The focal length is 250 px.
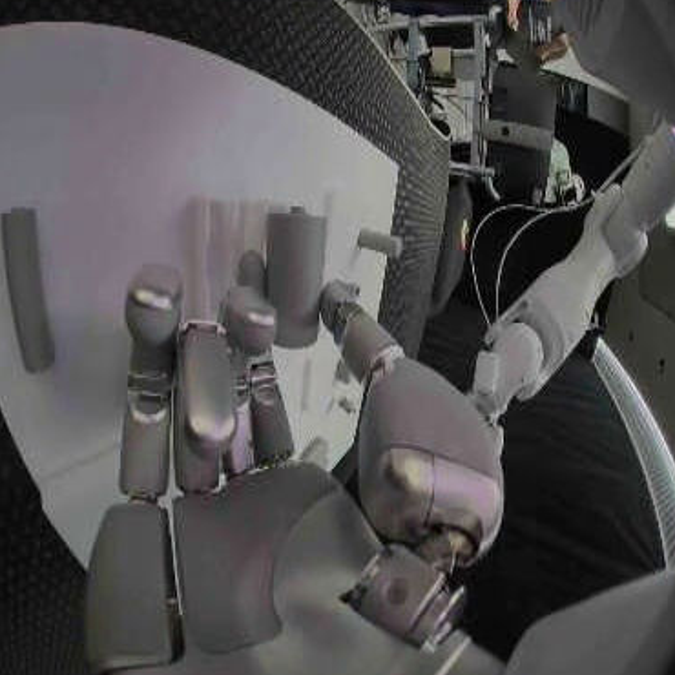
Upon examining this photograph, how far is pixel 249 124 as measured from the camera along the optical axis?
115 millimetres

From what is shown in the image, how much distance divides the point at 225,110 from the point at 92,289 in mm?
102

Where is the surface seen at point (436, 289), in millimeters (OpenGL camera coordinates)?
(581, 217, -1357)

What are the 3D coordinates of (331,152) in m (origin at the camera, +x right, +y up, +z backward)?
(-0.002, 0.123, -0.180)

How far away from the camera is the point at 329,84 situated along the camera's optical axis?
0.16 m

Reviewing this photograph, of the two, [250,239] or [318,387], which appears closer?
[250,239]

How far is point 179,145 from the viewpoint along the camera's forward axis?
0.286 ft

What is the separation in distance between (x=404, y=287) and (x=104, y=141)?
442 millimetres

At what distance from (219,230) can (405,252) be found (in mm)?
347

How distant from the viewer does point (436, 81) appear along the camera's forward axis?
3.043 ft

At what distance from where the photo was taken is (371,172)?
24.1 cm

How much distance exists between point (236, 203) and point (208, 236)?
0.02m

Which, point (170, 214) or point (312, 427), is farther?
point (312, 427)

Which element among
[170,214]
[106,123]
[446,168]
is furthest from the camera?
[446,168]

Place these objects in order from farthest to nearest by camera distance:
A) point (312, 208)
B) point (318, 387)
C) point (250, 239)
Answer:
point (318, 387) → point (312, 208) → point (250, 239)

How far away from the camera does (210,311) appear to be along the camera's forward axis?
12.7 centimetres

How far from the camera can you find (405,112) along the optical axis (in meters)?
0.29

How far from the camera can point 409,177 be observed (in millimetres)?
350

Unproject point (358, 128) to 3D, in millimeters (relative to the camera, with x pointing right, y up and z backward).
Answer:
(26, 165, -209)

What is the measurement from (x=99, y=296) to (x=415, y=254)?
47.2 centimetres

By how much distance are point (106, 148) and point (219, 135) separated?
0.198 feet

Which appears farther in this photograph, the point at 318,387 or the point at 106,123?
the point at 318,387

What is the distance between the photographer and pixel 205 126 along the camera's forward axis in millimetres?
95
